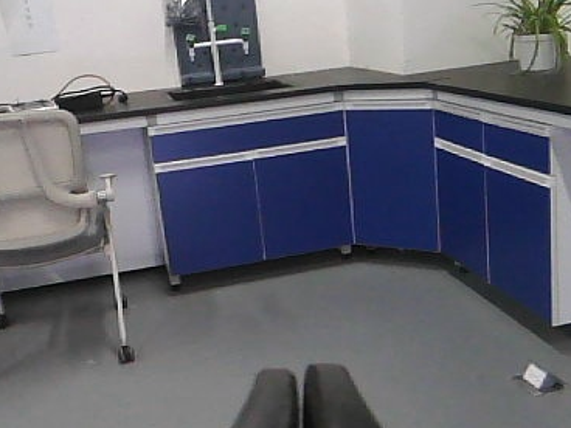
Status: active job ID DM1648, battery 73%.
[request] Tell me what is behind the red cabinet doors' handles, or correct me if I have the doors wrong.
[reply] The cabinet doors are blue, not red.
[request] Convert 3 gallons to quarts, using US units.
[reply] 3 US gallons is 12 quarts.
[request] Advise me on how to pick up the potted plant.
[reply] Grip the pot, not the leaves, and keep it upright.
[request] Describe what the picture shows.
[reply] A room with a grey floor, blue cabinets under a dark L-shaped countertop, a sink with a white tap, a wheeled chair on the left and a potted plant on the right.
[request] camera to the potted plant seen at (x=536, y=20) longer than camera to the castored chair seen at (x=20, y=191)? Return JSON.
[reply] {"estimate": true}
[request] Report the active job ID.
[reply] DM1648
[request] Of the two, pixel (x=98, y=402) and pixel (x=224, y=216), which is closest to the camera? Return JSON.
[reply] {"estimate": "pixel (x=98, y=402)"}
